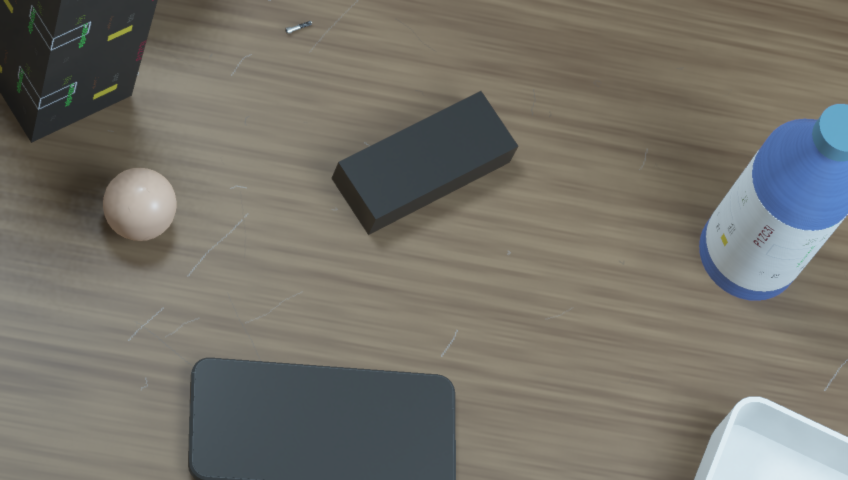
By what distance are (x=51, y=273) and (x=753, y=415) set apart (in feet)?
1.386

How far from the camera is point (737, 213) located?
5.790ft

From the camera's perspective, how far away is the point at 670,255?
5.995 feet

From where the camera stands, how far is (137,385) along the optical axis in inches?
67.71

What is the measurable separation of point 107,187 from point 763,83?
17.07 inches

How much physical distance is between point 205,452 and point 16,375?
11.7 centimetres

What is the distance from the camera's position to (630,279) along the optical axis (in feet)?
5.954

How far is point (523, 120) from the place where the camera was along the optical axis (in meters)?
1.844

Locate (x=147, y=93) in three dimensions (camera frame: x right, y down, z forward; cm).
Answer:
(-16.7, -8.8, 179.7)

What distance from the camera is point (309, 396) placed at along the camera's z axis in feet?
5.677

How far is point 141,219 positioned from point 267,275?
8.8 cm

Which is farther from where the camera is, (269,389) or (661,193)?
(661,193)

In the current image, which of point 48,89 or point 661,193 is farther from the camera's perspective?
point 661,193

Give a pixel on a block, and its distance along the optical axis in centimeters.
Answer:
(424, 162), 179.1 centimeters

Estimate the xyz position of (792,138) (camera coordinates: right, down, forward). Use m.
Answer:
(0.211, -0.058, 1.710)

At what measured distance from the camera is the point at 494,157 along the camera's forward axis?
180.2 cm

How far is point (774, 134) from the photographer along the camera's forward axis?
5.672 ft

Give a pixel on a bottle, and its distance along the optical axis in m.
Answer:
(780, 208), 1.720 m
